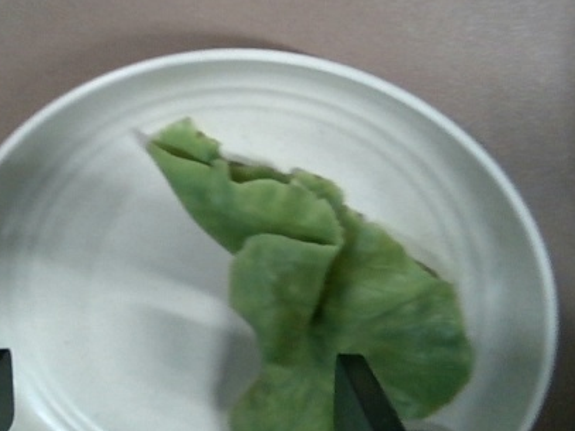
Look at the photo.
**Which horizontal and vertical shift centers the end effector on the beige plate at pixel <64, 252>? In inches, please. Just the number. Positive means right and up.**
(-1.6, 1.2)

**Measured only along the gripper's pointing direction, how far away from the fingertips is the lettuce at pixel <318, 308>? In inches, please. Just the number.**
0.5

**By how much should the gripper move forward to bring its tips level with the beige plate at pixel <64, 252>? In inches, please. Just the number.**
1.2

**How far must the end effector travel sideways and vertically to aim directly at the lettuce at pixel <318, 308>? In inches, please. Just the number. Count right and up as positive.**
(1.8, 0.7)

